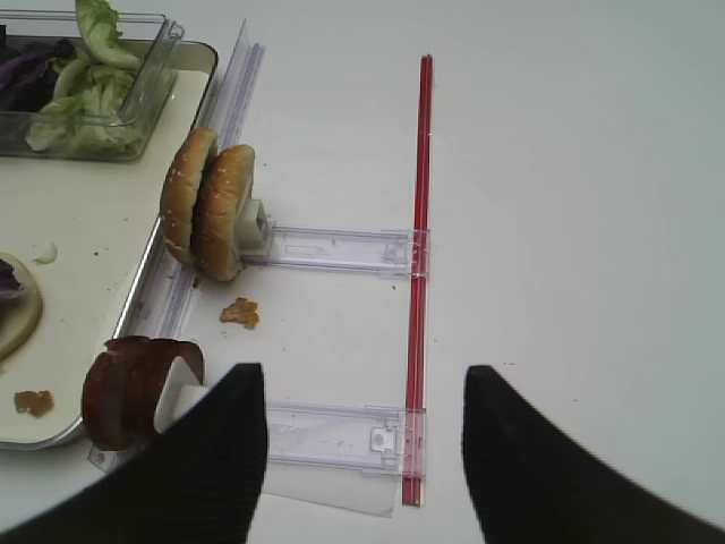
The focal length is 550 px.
After going 0.27 meters forward, am I still short of the red strip?
[1] Yes [2] No
Answer: [2] No
Is the tray at pixel (x=94, y=209) inside 0.2 meters of the manipulator's finger tips?
[1] Yes [2] No
Answer: [2] No
Compared with the jaws, is the red strip on the left or the right?
[1] left [2] right
Answer: [2] right
